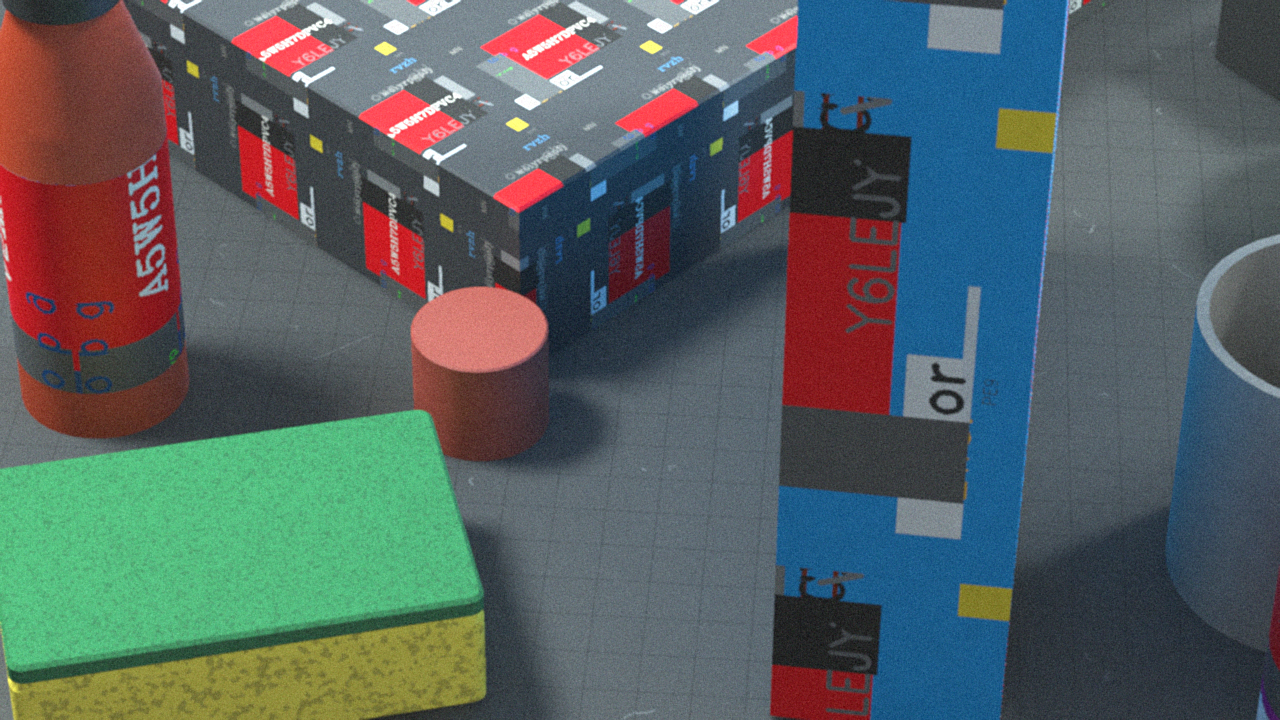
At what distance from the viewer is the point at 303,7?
1017 millimetres

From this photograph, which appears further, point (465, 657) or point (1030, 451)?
point (1030, 451)

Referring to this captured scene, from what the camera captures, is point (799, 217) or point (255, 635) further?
point (255, 635)

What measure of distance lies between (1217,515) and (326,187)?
0.876ft

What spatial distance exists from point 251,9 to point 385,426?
0.162 metres

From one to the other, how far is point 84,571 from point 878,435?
0.192 m

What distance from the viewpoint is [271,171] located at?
1021 mm

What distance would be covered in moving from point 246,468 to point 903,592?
0.542 ft

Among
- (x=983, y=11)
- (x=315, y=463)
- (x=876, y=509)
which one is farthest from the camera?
(x=315, y=463)

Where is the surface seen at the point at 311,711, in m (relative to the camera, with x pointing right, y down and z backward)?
(-0.077, 0.083, -0.870)

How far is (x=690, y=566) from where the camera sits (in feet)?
3.022

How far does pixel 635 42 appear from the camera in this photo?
3.296ft

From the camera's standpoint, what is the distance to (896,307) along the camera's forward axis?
79.7 cm

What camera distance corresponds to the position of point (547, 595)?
0.913 m

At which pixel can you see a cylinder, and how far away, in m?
[482,372], 0.933 m

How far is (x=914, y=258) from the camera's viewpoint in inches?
31.04

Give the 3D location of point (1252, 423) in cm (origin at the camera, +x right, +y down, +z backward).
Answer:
(14.3, 1.5, -86.2)

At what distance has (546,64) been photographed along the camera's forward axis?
0.996 metres
